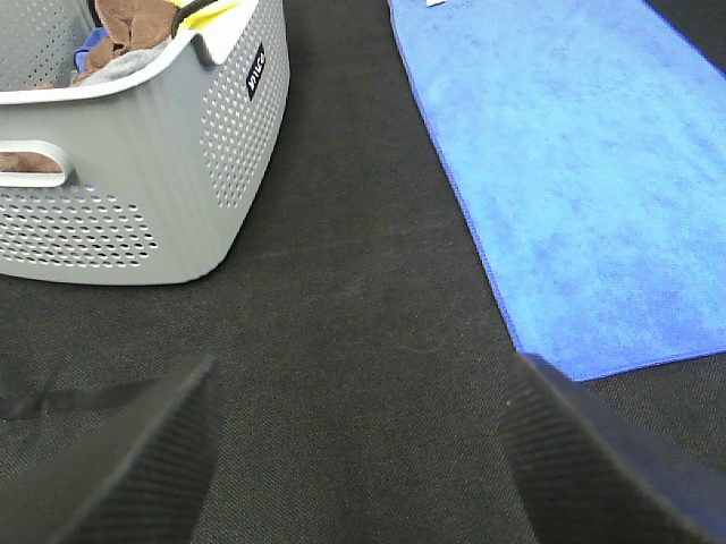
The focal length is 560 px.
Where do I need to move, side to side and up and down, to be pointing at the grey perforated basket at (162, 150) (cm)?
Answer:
12.4 cm left / 0.2 cm up.
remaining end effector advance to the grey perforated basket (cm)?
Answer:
Around 26.2 cm.
